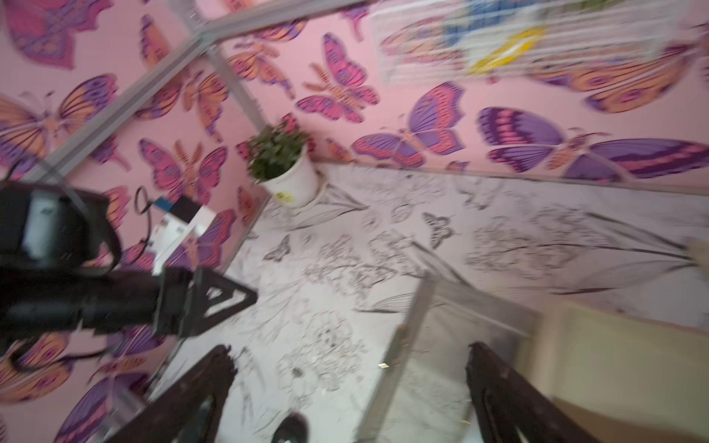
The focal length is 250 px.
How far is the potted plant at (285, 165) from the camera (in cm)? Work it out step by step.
Real size ≈ 15.5 cm
Edge pixels: (250, 174), (310, 160)
Size in the image = √((310 − 250)² + (174 − 160)²) = 62 px
Depth = focal length × real size / size in the image = 250 × 15.5 / 62 = 62.5 cm
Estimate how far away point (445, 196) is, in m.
0.60
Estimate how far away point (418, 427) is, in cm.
39.5
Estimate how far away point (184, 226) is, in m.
0.30
